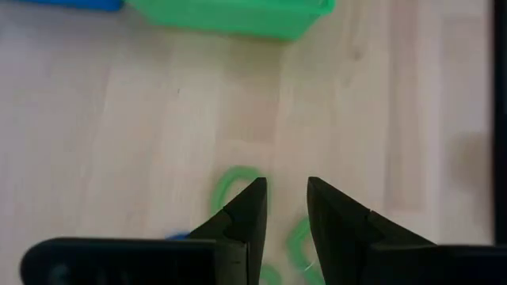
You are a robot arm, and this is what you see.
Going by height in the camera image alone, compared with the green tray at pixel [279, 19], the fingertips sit lower.
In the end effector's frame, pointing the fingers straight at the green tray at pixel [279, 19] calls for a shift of 0.01 m right and 0.08 m up.
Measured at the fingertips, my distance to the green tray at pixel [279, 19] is 0.13 m.
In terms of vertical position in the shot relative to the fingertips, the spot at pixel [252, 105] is further up.
